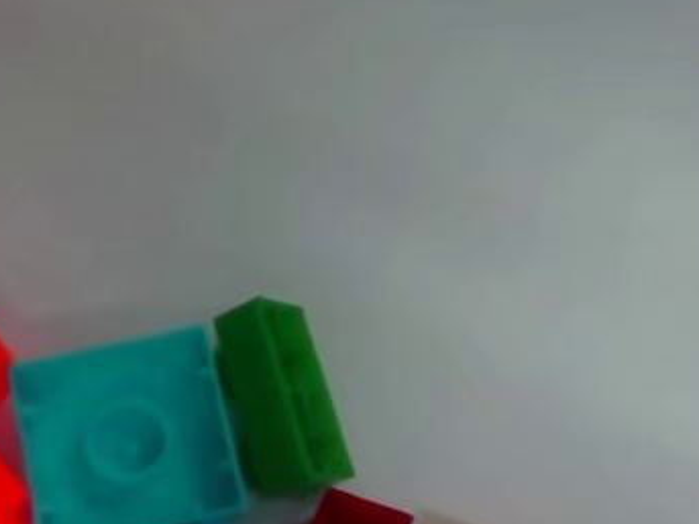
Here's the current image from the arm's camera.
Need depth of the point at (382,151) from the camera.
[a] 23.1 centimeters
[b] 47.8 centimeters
a
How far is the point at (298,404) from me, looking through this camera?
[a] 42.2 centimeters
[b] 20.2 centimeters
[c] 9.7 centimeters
b
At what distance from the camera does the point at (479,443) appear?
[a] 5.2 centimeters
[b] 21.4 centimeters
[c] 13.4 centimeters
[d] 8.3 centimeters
b
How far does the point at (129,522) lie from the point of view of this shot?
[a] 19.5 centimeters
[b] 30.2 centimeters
a
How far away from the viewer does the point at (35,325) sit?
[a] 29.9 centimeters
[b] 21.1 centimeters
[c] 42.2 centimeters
b
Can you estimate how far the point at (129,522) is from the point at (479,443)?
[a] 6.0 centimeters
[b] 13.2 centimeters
a
